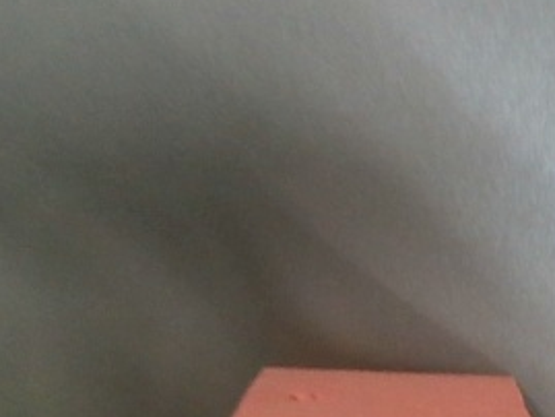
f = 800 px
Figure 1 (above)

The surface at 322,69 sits 6.9 in from the camera.
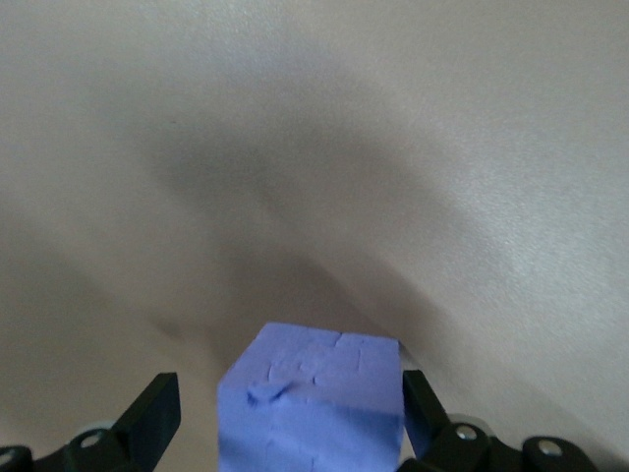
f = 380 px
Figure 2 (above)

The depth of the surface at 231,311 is 7.1 in.
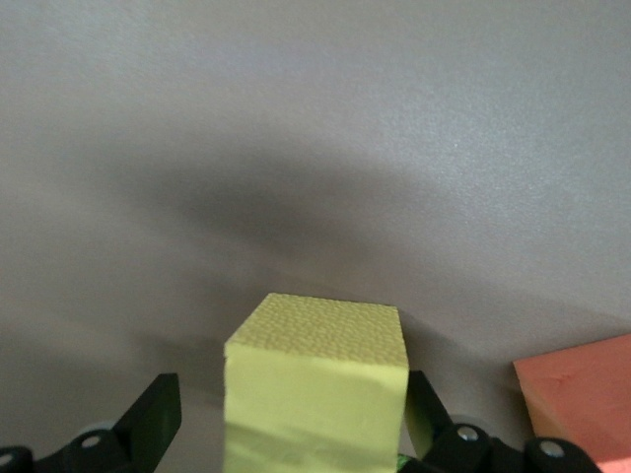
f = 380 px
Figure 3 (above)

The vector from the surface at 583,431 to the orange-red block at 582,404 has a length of 0.5 in.
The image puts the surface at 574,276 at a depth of 6.2 in.
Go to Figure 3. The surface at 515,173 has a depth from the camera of 6.0 in.
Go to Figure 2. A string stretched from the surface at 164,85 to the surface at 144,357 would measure 5.3 in.
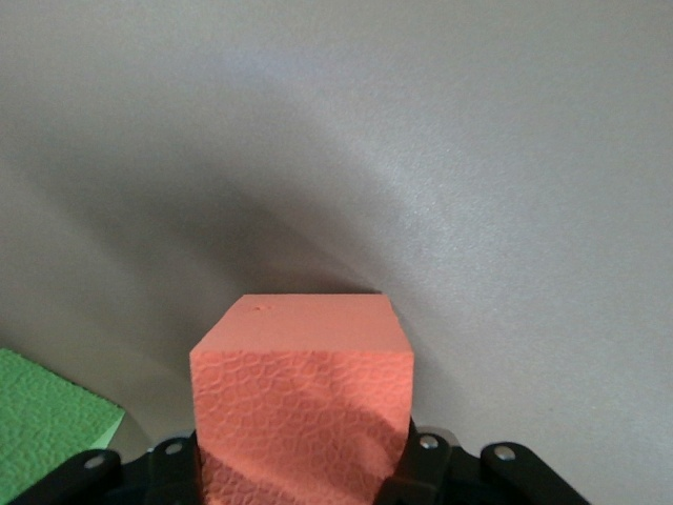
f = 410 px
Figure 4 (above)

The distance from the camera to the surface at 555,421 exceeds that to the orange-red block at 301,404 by 2.6 in.
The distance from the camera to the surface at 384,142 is 6.3 in.
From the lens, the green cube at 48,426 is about 5.8 in away.
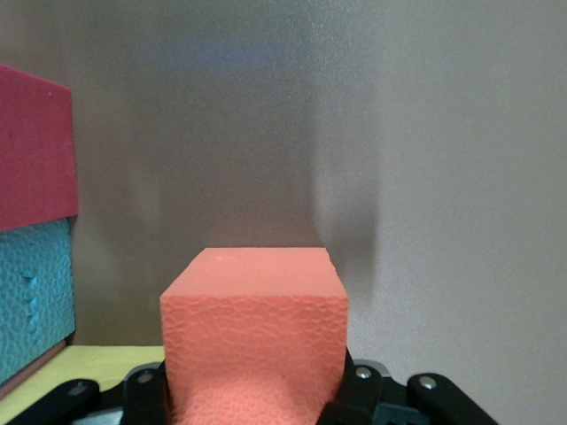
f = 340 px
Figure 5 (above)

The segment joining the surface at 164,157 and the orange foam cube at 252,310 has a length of 3.7 in.
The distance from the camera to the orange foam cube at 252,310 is 4.1 in.
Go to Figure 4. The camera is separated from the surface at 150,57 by 6.1 in.
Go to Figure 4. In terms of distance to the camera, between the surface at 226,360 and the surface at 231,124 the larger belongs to the surface at 231,124.
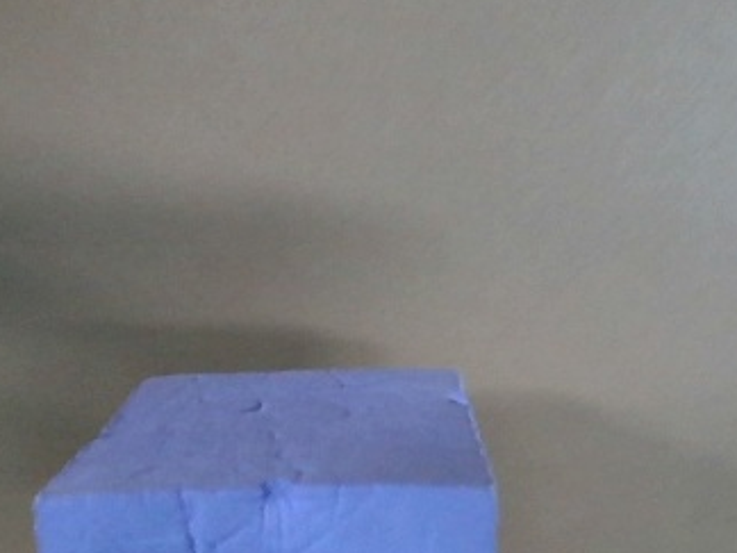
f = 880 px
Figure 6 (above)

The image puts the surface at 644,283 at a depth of 8.3 in.
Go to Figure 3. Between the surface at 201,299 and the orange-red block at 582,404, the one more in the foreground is the orange-red block at 582,404.
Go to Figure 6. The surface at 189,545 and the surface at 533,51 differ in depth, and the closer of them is the surface at 189,545.
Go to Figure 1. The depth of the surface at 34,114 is 7.4 in.
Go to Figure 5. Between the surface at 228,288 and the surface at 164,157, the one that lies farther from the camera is the surface at 164,157.
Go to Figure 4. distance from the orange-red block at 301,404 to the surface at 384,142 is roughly 4.0 in
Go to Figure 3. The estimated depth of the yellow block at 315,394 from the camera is 4.4 in.
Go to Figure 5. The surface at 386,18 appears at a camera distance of 6.1 in.
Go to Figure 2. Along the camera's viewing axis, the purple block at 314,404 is 4.4 in out.
